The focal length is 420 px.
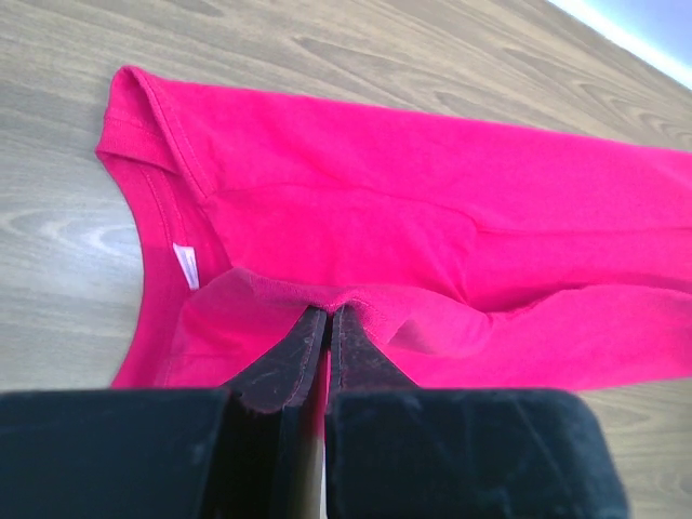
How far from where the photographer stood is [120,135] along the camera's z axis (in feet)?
0.80

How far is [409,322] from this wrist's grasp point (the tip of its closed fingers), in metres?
0.04

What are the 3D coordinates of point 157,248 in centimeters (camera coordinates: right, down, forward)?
(-11.9, -1.1, 26.0)

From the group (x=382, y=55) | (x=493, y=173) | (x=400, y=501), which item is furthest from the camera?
(x=493, y=173)

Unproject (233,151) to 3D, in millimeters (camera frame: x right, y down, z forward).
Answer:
(-73, -71, 265)

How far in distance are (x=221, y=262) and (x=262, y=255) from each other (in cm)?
2.6

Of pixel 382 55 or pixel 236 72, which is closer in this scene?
pixel 236 72

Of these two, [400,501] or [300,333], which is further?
[300,333]

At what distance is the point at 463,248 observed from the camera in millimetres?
341

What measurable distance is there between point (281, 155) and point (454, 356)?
0.20 m

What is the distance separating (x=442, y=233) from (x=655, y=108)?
32.5 centimetres

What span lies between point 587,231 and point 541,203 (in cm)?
6.5

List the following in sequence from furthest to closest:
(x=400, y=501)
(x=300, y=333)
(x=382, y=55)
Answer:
1. (x=382, y=55)
2. (x=300, y=333)
3. (x=400, y=501)

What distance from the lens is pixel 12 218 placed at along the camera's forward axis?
235 millimetres

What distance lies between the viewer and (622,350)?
1.331ft

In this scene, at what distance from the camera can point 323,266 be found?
29.8 centimetres

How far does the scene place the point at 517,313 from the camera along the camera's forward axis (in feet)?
1.18

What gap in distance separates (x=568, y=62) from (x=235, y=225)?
1.190 ft

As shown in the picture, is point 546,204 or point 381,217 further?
point 546,204

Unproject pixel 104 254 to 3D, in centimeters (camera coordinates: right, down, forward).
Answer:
(-14.7, -0.7, 25.2)

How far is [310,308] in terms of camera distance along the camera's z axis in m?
0.14

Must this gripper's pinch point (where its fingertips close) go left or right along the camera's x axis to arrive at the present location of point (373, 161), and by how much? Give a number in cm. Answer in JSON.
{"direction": "right", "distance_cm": 2.4}

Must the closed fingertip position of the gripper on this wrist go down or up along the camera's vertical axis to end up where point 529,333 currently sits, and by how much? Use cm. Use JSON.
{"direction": "down", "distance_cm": 4.2}

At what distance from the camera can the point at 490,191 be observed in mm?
356

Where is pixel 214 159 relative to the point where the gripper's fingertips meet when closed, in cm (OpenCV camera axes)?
(-7.7, -8.1, 10.9)

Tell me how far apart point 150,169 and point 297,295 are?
0.16 metres

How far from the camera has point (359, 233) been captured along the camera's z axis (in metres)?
0.31
